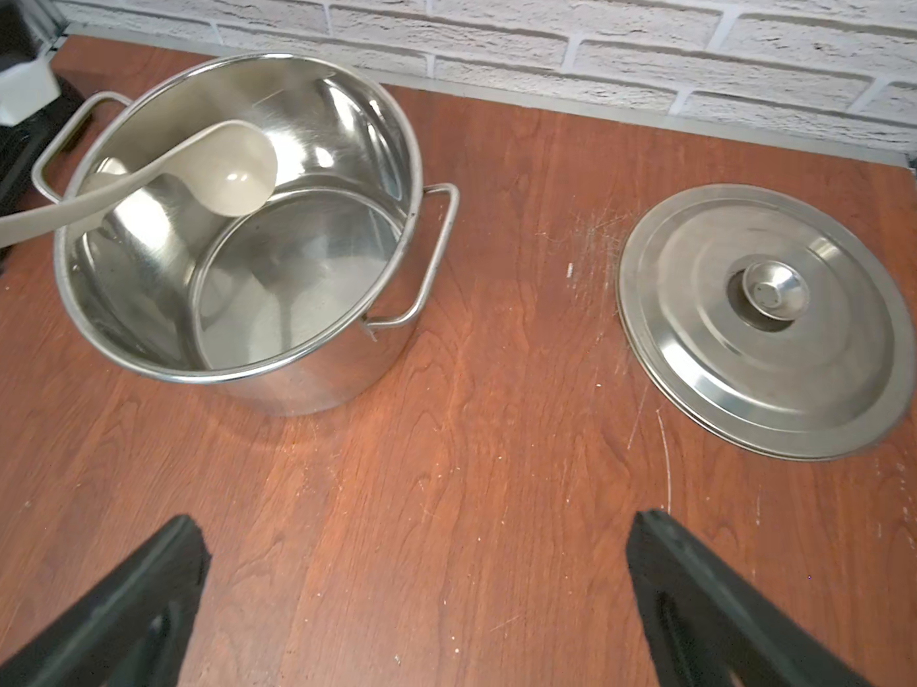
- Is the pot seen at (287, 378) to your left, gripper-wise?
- yes
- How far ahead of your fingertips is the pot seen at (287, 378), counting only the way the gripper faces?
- 17.0 centimetres
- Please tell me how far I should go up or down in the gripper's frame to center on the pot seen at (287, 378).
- 9.0 centimetres down
